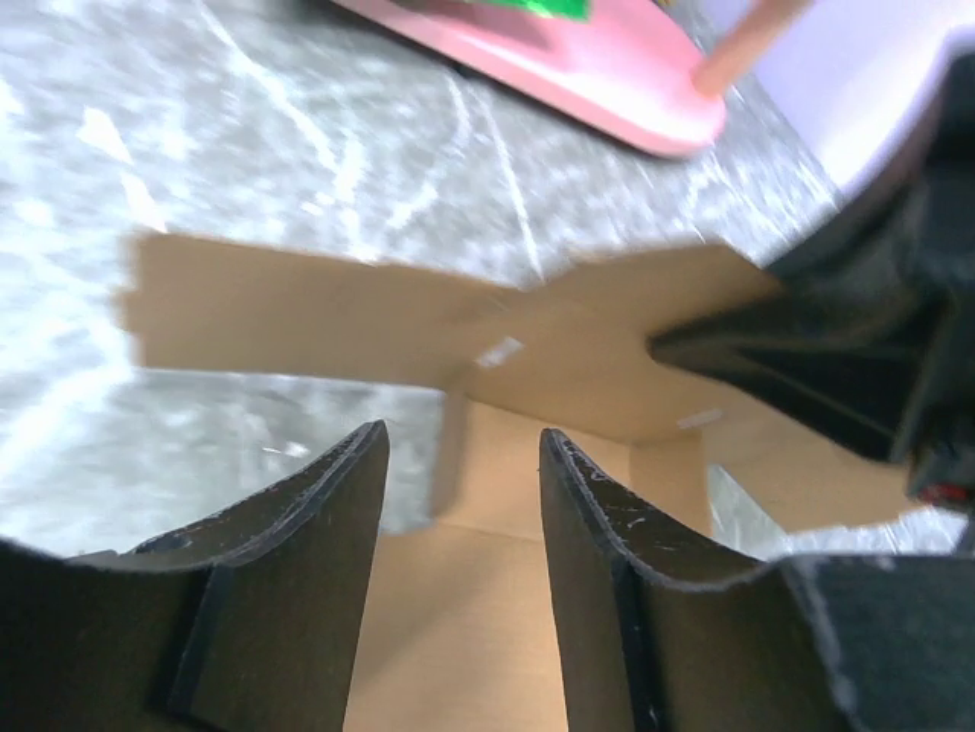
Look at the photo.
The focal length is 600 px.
The lateral move that lines the hand up with the cardboard @ (459, 654) is 0.4 cm to the left.
